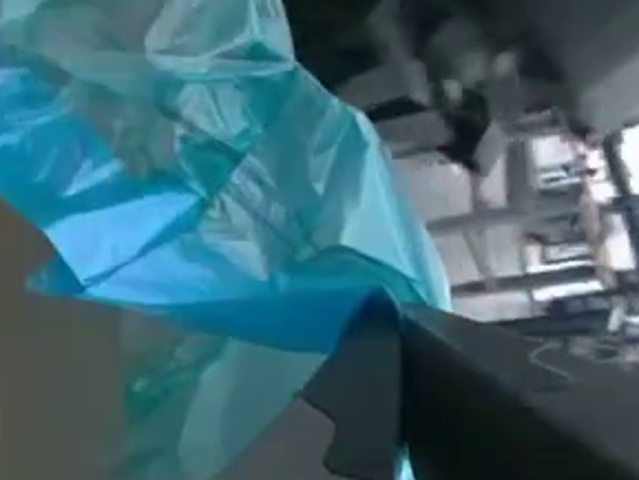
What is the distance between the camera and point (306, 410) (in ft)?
0.220

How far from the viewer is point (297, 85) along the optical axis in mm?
108

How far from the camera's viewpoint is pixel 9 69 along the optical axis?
0.108 metres

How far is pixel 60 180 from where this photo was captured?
0.350 feet

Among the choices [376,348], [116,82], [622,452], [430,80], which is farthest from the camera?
[430,80]

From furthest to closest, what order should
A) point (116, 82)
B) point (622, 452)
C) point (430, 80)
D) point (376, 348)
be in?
point (430, 80), point (116, 82), point (376, 348), point (622, 452)

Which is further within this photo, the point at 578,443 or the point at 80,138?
the point at 80,138

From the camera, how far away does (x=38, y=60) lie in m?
0.108

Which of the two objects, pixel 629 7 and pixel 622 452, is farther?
pixel 629 7

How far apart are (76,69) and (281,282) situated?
0.045 meters

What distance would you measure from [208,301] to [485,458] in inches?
1.94

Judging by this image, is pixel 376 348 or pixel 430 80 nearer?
pixel 376 348

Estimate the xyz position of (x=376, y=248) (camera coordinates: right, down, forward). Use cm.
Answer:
(0.8, 0.1, 10.3)

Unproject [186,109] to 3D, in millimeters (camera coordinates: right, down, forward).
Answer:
(-20, -19, 105)

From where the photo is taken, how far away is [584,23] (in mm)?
196

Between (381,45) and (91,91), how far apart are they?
0.113 meters

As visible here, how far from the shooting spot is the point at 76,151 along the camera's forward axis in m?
0.107

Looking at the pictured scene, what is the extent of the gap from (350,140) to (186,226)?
2.8cm

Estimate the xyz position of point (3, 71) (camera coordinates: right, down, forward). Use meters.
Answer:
(-0.048, -0.026, 0.108)

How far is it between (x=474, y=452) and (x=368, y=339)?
23 mm

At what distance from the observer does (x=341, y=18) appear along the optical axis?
0.648 ft

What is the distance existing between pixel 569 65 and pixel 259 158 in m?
0.128

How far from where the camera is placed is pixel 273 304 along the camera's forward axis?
10.2 centimetres
